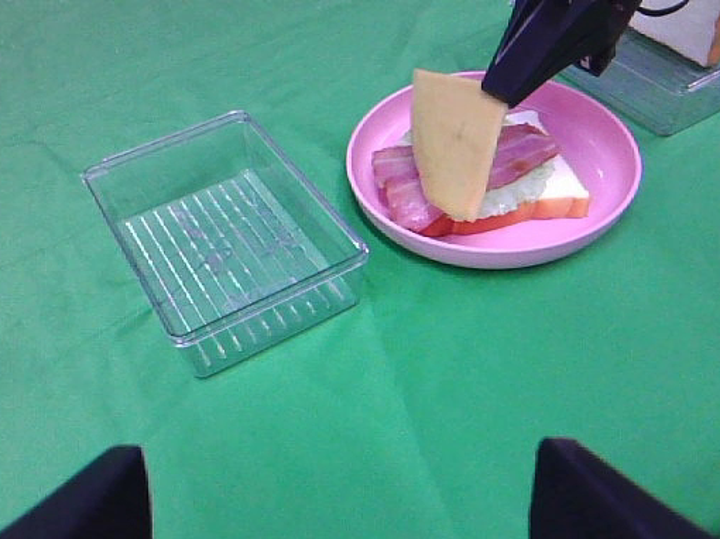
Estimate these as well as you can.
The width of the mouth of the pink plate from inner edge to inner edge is 20.1 cm.
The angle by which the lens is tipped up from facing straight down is 44 deg.
